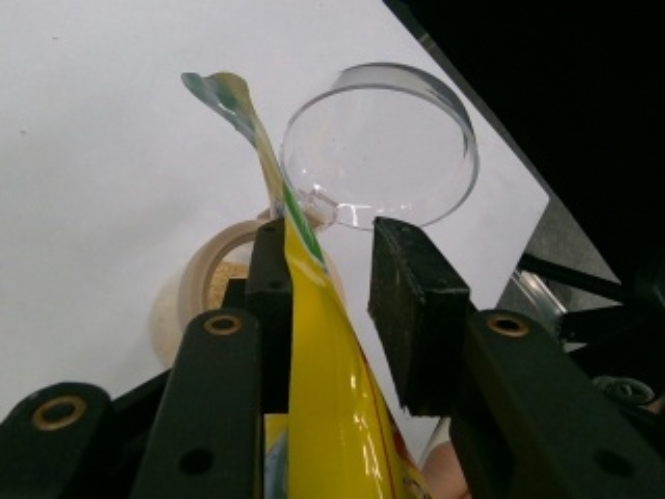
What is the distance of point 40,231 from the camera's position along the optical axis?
0.241 metres

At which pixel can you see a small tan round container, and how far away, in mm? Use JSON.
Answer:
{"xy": [198, 298], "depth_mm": 188}

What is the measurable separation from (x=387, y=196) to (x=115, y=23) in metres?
0.234

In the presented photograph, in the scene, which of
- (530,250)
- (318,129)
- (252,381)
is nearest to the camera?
(252,381)

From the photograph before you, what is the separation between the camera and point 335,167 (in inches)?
8.04

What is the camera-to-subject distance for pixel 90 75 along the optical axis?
27.8 cm

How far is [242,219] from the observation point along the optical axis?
0.309 meters

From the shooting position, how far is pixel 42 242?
0.241 meters

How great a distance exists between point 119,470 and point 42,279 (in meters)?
0.221

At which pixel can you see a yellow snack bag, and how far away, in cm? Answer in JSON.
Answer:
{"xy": [318, 383], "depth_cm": 7.9}

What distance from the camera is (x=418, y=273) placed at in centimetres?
8.6

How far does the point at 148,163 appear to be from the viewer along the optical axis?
0.931 ft

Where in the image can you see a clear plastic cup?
(381, 146)

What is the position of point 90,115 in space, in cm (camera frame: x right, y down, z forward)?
(-15.3, -8.5, 27.2)

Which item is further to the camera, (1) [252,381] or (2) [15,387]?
(2) [15,387]

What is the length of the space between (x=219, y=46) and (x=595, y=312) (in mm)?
1389

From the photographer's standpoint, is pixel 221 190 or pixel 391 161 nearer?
pixel 391 161

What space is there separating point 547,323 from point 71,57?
4.848 feet

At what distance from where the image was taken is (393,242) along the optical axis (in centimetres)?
9.9

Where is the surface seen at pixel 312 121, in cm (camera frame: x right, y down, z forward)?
(-0.8, -5.0, 17.8)
